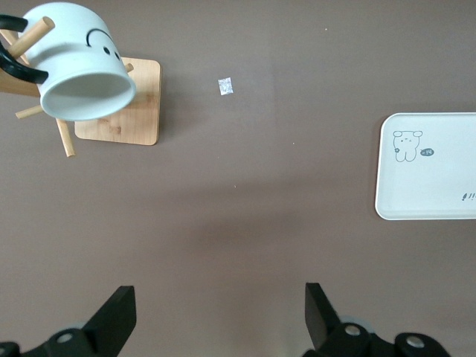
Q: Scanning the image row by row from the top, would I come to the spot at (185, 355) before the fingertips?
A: No.
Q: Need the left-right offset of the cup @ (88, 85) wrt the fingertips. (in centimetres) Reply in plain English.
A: Lining my fingers up with the cup @ (88, 85) takes a sideways move of 17.9 cm left.
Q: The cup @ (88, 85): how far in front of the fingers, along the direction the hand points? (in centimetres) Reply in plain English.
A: In the gripper's forward direction, the gap from the tips to the cup @ (88, 85) measures 20.6 cm.
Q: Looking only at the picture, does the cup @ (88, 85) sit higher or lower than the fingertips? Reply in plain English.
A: The cup @ (88, 85) is higher in the picture.
